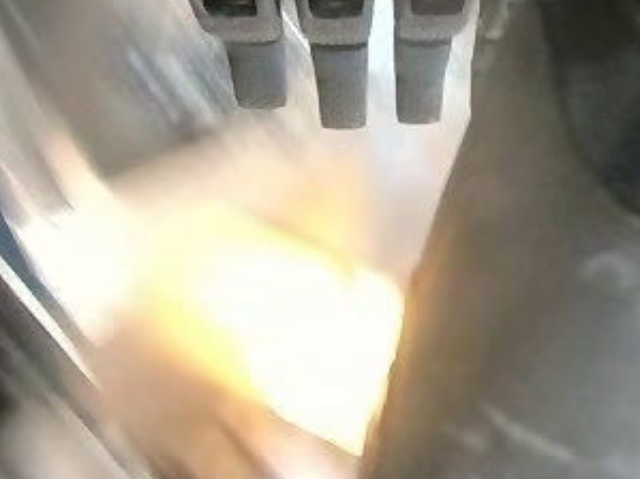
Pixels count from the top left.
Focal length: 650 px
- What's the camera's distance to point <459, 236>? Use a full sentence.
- The range from the camera to point <459, 236> is 6.8 centimetres.
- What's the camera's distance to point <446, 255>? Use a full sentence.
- The range from the camera to point <446, 255> is 7.0 centimetres.
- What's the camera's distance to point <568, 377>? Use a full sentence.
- The range from the camera to point <568, 377> is 6.6 centimetres.
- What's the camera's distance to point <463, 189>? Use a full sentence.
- The range from the camera to point <463, 189> is 6.7 centimetres.
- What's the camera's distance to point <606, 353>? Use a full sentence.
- The range from the camera to point <606, 353> is 6.3 centimetres.
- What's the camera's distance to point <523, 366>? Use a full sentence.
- The range from the camera to point <523, 366> is 6.8 centimetres.
